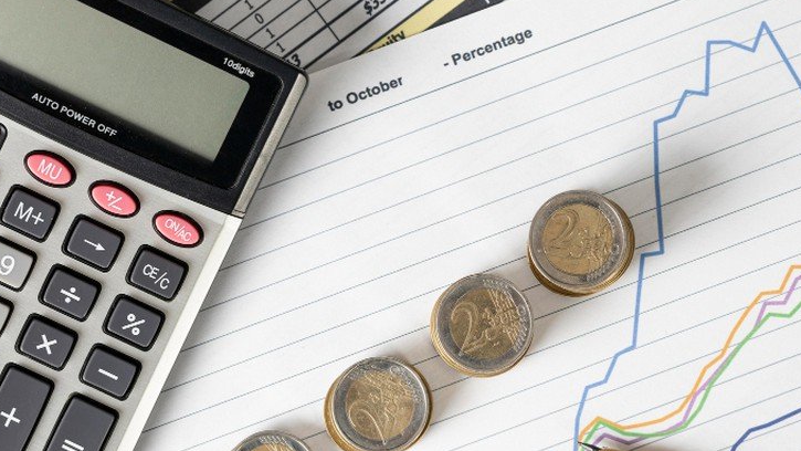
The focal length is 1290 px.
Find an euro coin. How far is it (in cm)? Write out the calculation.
Pixel: (482, 325)
Endpoints: (431, 338), (530, 312)
Apparent size = sqrt((530 - 431)^2 + (338 - 312)^2) = 102 px
Actual size: about 2.6 cm
Depth = focal length * actual size / apparent size = 1290 * 2.6 / 102 = 32.9 cm
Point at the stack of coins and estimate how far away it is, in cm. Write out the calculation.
Pixel: (378, 408)
Endpoints: (329, 433), (425, 381)
Apparent size = sqrt((425 - 329)^2 + (433 - 381)^2) = 109 px
Actual size: about 2.7 cm
Depth = focal length * actual size / apparent size = 1290 * 2.7 / 109 = 32.0 cm
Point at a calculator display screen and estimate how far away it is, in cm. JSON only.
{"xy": [97, 64], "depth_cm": 30.6}
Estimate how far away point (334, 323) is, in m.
0.326
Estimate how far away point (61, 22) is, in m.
0.303
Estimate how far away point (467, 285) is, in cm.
32.1
